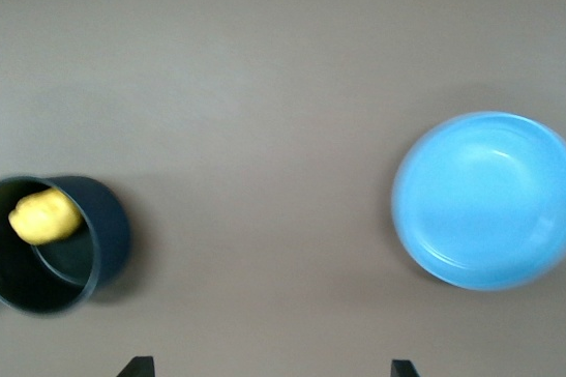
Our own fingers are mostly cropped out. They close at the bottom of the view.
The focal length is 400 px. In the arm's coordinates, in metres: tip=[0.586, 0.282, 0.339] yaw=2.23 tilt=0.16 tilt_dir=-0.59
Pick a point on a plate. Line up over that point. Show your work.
Plate: at (489, 193)
Where the gripper would land: (332, 223)
Error right in the image: about 0.182 m
Error up in the image: about 0.039 m
Image right, in the arm's axes = (cos(yaw), sin(yaw)) = (cos(2.23), sin(2.23)) = (-0.612, 0.790)
Image up, in the arm's axes = (-sin(yaw), cos(yaw)) = (-0.790, -0.612)
Move = error right * image right + error up * image up = 0.182 * (-0.612, 0.790) + 0.039 * (-0.790, -0.612) = (-0.142, 0.120) m
Goal = tip + move = (0.586, 0.282) + (-0.142, 0.120) = (0.444, 0.402) m
Length of the move = sqrt((-0.142)^2 + 0.120^2) = 0.186 m
Lined up already (within 0.02 m)? 0.186 >= 0.02, so no
